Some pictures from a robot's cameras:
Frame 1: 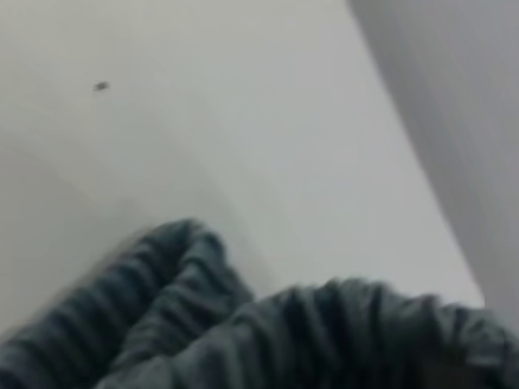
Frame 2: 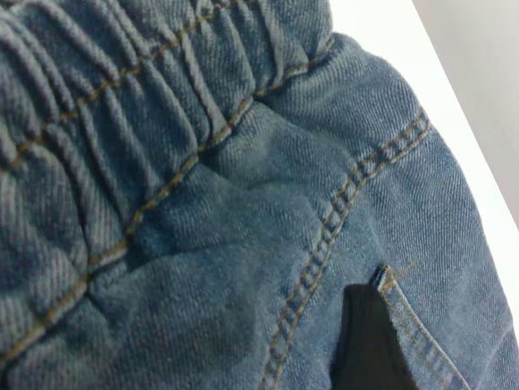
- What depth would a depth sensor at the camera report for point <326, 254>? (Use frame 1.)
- Approx. 29.4 centimeters.
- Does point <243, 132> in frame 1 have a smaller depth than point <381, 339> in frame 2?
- No.
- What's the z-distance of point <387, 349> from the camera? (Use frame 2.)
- Approx. 9.8 centimeters.
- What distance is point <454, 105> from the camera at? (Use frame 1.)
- Approx. 43.1 centimeters.
